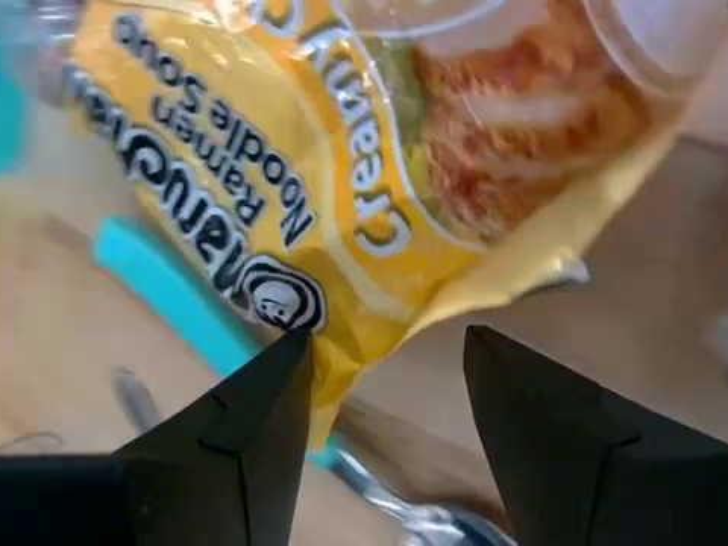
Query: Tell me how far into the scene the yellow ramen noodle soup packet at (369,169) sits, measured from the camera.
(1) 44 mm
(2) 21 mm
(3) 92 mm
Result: (3) 92 mm
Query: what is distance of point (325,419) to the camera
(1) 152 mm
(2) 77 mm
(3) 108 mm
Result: (3) 108 mm
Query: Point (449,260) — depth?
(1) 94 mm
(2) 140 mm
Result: (1) 94 mm
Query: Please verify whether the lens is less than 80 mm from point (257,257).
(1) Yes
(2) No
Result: (2) No
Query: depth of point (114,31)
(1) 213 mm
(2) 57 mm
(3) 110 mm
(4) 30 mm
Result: (3) 110 mm
